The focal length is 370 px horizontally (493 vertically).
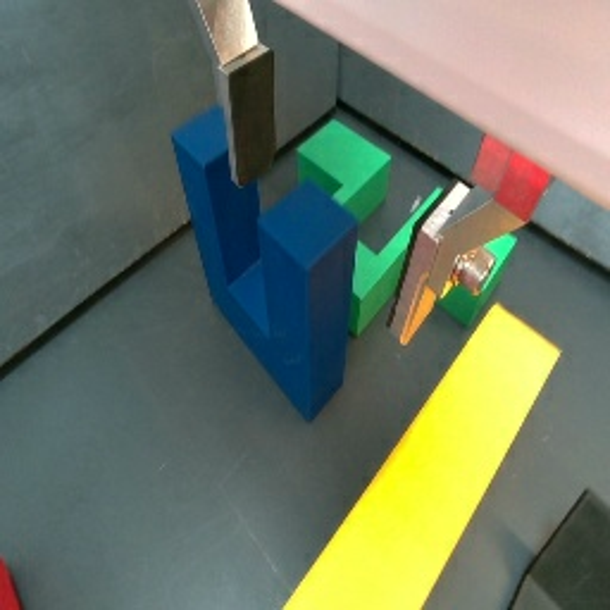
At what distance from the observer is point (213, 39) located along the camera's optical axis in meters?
0.123

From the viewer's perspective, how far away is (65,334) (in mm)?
254

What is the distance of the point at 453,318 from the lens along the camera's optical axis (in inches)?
9.81

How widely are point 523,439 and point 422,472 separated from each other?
83 millimetres

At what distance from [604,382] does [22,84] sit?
0.388 meters

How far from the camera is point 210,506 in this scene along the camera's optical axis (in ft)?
0.647

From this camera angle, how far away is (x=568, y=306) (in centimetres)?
25.1

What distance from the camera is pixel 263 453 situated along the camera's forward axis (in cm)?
21.0

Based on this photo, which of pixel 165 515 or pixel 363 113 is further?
pixel 363 113

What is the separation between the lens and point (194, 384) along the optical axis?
232mm

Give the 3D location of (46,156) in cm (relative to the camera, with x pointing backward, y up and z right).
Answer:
(-24.4, 7.5, -16.6)

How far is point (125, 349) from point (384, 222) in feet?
0.663

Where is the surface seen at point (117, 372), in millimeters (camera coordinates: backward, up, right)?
(-238, -31, -115)

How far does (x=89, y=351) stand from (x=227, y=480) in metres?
0.120

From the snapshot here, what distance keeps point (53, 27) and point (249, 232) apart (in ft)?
0.567

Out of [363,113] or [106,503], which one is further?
[363,113]

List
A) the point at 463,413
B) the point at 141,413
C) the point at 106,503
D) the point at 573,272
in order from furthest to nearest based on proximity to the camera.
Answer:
the point at 573,272
the point at 141,413
the point at 106,503
the point at 463,413

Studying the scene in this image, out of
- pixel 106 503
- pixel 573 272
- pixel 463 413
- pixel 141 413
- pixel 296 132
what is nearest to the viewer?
pixel 463 413

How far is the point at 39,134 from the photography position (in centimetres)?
24.2

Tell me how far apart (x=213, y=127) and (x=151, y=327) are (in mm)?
118

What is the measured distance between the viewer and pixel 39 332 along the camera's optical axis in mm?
244

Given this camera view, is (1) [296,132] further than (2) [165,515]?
Yes

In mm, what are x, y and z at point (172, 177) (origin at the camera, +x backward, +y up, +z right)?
(-287, 75, -96)
